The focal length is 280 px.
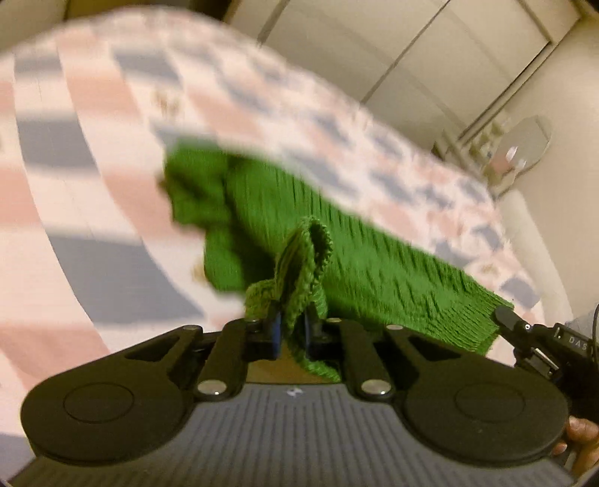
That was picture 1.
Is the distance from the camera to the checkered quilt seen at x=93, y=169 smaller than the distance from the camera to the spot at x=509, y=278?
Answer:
Yep.
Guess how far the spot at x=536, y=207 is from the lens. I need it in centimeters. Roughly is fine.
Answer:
Roughly 119 centimeters.
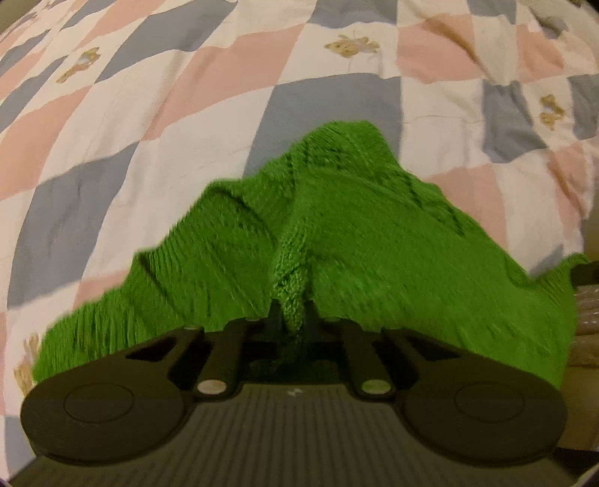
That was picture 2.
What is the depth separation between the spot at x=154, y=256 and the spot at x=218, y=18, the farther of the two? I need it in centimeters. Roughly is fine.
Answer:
Roughly 9 centimeters.
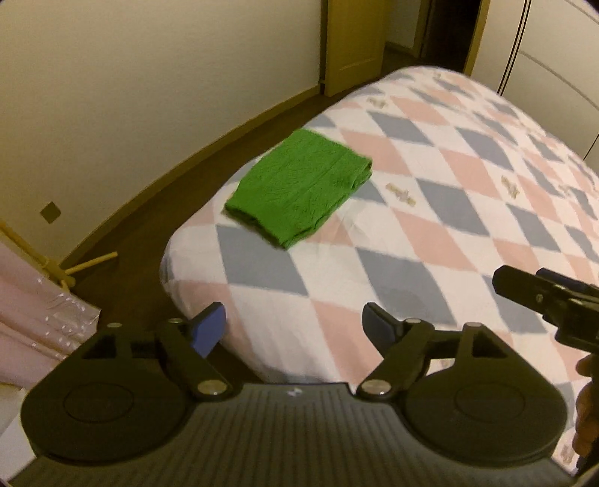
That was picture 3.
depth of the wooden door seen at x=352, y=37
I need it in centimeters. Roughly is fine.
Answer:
Roughly 158 centimeters.
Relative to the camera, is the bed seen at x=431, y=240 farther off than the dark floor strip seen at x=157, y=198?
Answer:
Nope.
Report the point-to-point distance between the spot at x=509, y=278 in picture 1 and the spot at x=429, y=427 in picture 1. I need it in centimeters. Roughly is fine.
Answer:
Roughly 89 centimeters.
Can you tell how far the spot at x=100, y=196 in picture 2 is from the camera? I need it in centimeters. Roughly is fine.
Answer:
Roughly 19 centimeters.
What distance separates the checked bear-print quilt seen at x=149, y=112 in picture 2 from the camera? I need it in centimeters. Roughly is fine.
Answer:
Roughly 22 centimeters.
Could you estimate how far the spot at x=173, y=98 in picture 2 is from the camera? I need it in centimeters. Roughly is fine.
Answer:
Roughly 23 centimeters.
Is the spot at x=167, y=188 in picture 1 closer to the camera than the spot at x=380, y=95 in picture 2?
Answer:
Nope.
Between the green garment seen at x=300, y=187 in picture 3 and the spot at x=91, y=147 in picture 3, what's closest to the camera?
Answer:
The green garment seen at x=300, y=187 in picture 3.
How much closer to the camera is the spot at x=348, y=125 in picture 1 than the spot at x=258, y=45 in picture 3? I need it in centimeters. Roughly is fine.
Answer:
33 centimeters.
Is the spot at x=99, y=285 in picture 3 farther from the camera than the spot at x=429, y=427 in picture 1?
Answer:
Yep.
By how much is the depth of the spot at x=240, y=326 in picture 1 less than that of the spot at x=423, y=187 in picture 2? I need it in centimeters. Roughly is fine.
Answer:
7 centimeters.
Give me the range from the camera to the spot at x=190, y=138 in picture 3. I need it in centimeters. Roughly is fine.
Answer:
Roughly 133 centimeters.
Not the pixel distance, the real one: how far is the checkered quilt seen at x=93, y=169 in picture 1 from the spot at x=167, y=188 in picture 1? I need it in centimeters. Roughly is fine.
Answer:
Roughly 13 centimeters.
